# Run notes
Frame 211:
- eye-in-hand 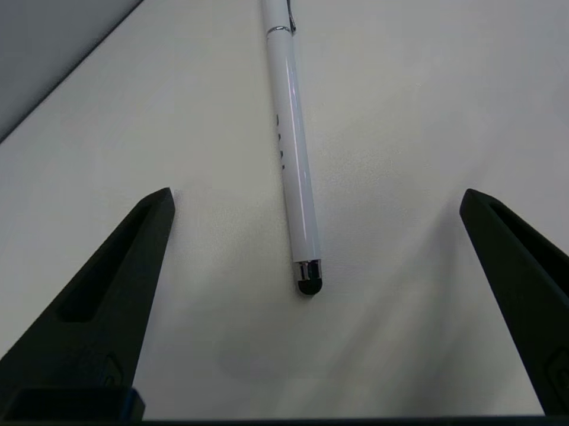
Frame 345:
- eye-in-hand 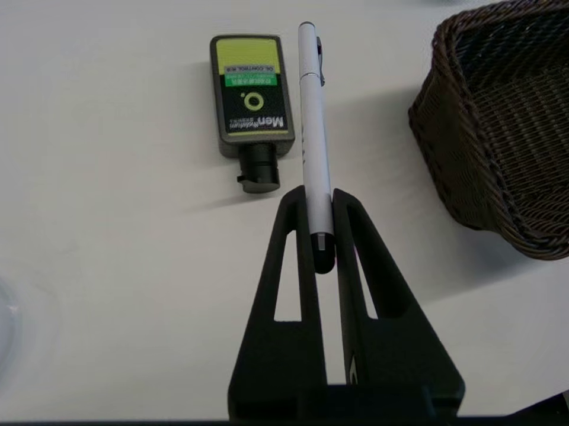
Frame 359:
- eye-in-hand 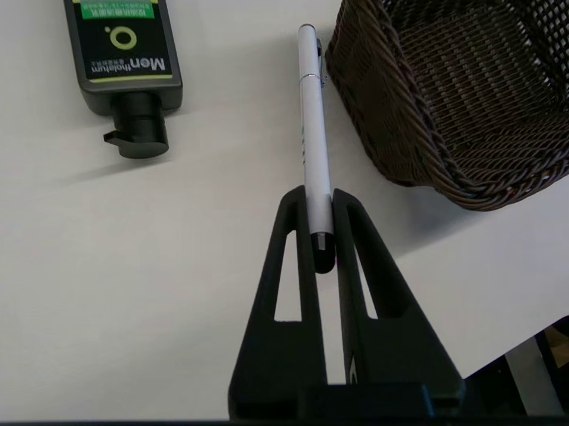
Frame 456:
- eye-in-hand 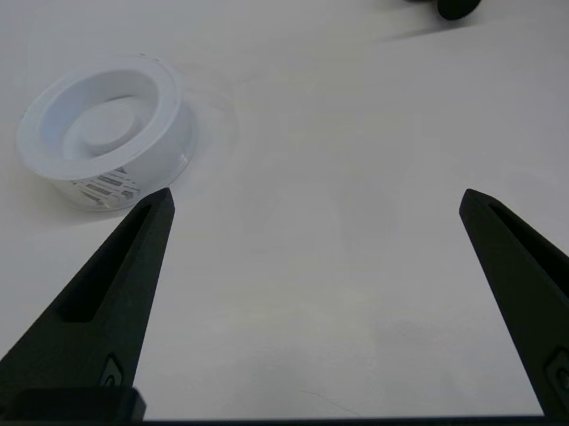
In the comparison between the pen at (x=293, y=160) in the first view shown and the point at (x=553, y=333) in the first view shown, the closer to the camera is the point at (x=553, y=333) in the first view shown.
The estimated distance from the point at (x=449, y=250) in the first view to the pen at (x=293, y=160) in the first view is 7 centimeters.
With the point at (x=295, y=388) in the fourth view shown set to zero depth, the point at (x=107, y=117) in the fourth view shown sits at 8 centimeters.
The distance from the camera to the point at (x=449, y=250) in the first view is 14 centimeters.
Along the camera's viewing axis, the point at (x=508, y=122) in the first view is 15 centimeters out.
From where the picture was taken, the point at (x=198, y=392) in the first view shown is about 13 centimeters away.
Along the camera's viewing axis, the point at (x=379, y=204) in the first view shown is 14 centimeters out.
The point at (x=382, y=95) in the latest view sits 25 centimeters from the camera.
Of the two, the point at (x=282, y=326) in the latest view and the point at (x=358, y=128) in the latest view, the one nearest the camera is the point at (x=282, y=326) in the latest view.
